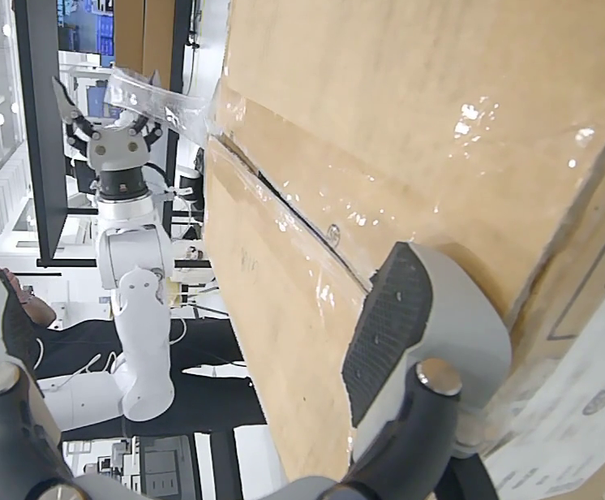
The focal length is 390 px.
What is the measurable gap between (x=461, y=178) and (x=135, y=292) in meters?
0.473

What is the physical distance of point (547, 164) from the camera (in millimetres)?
92

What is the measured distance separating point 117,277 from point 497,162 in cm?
48.9

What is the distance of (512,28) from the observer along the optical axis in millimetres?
97

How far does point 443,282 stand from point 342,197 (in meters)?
0.071

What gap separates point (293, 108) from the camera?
189mm

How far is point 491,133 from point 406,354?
5.8cm

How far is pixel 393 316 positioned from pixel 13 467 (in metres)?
0.078

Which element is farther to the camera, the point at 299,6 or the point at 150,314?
the point at 150,314

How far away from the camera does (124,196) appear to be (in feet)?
1.513

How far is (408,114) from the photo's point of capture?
0.127m

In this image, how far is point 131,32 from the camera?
79.7cm

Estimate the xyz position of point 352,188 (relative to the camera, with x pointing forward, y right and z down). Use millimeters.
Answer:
(151, 17, -20)

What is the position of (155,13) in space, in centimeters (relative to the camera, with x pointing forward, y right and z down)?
(79.0, -31.5, -50.5)

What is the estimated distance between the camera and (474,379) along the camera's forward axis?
3.33 inches

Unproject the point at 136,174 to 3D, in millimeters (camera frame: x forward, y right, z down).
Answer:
(463, -207, -86)

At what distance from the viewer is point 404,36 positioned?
0.126 m

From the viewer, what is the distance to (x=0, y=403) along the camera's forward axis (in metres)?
0.062

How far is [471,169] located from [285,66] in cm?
12.3
